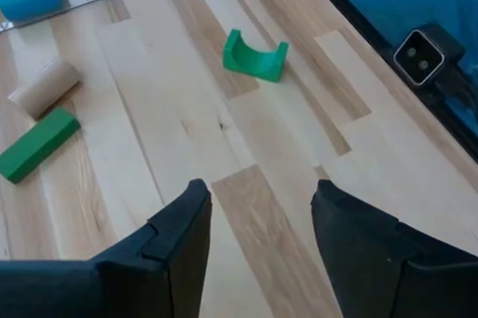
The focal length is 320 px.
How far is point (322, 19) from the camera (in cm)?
37.7
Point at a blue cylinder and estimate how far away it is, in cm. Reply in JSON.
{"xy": [31, 0], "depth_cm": 34.4}
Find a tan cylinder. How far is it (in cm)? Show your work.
Position in the image: (35, 97)
Opposite edges: (21, 109), (70, 64)
Size in the image = √((70 - 21)² + (109 - 64)²) = 67 px
Real size ≈ 6.0 cm
Depth = focal length × real size / size in the image = 320 × 6.0 / 67 = 28.7 cm
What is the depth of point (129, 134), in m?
0.301
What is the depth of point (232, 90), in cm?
32.7
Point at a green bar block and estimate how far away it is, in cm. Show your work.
Position in the image: (53, 130)
Opposite edges: (2, 174), (71, 116)
Size in the image = √((71 - 2)² + (174 - 116)²) = 90 px
Real size ≈ 7.3 cm
Depth = focal length × real size / size in the image = 320 × 7.3 / 90 = 26.0 cm
